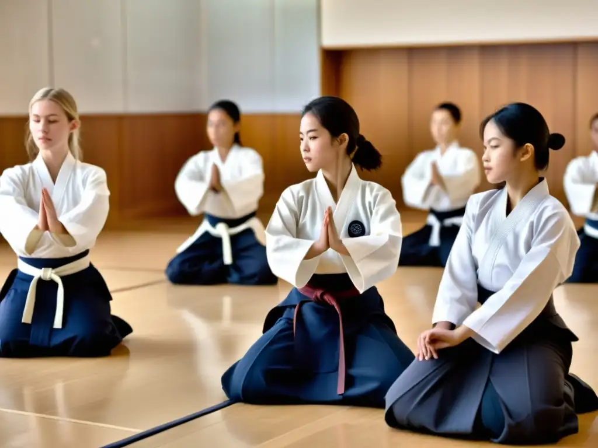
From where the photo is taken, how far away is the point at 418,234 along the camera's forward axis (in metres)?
6.54

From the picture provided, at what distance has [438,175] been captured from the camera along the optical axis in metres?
6.37

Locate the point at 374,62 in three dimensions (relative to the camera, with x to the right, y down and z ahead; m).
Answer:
(0.75, -1.62, 9.14)

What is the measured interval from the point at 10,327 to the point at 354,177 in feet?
5.36

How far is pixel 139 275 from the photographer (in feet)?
19.4

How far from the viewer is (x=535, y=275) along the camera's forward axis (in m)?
2.68

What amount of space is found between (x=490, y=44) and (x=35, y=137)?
556cm

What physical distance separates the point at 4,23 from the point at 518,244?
579 cm

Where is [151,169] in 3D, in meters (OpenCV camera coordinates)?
(-1.45, -0.54, 8.99)

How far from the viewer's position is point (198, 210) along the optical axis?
5805 millimetres

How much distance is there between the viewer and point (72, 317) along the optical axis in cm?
388

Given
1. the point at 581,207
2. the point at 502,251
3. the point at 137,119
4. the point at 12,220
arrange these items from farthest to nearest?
the point at 137,119 > the point at 581,207 > the point at 12,220 > the point at 502,251

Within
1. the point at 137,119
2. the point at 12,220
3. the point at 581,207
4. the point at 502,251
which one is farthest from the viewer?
the point at 137,119

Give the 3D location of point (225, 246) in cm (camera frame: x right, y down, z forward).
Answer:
(-46, 14, 579)

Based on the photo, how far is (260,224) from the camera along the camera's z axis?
6000mm

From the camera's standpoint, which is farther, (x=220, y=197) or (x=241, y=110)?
(x=241, y=110)

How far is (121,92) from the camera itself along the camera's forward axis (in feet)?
27.4

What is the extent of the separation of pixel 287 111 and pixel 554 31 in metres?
2.70

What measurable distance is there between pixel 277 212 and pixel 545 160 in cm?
94

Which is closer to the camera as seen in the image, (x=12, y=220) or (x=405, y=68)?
(x=12, y=220)

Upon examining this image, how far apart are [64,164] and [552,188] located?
5902mm

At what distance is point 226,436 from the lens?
9.05 feet

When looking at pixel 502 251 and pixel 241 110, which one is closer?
pixel 502 251
